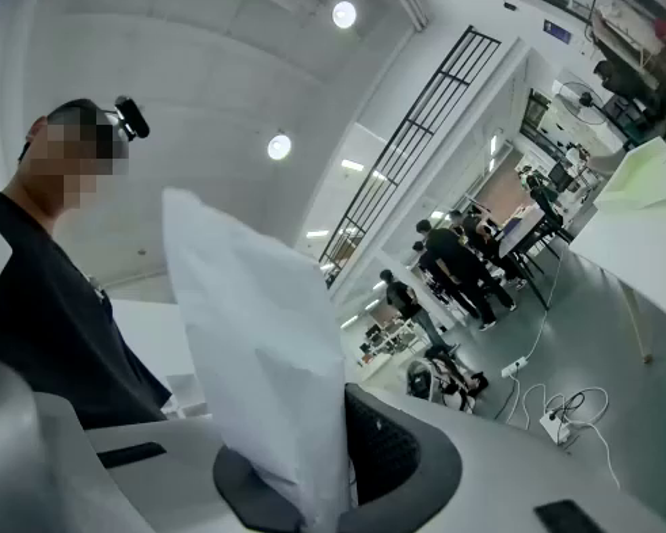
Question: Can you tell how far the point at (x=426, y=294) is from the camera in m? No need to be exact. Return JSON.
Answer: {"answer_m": 3.9}

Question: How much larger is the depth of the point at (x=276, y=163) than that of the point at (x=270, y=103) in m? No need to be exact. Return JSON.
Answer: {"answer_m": 1.2}

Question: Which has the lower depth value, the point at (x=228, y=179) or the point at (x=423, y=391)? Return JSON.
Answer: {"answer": "point at (x=423, y=391)"}

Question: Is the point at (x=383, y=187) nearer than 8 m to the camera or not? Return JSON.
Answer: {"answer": true}

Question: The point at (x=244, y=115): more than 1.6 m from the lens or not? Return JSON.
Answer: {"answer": true}

